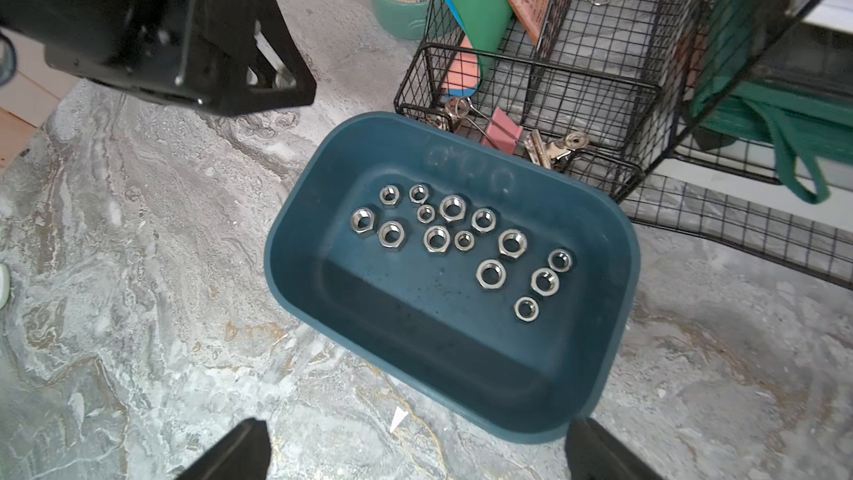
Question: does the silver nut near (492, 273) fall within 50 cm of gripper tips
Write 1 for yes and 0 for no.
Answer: 1

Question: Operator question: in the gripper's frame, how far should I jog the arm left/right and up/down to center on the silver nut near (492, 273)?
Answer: right 6.0 cm; down 5.7 cm

